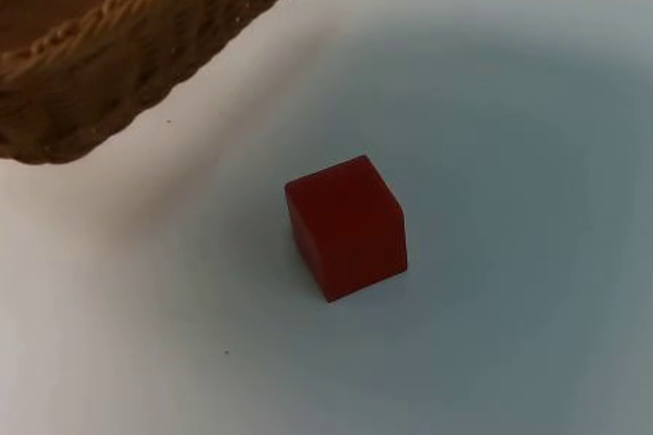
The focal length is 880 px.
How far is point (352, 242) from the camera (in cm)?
46.0
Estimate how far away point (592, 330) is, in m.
0.478
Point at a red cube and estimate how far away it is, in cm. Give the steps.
Position in the image: (348, 221)
Endpoints: (325, 169), (371, 282)
Size in the image = √((371 - 325)² + (282 - 169)²) = 122 px
Real size ≈ 6.7 cm
Distance = focal length × real size / size in the image = 880 × 6.7 / 122 = 48.3 cm
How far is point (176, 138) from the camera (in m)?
0.577
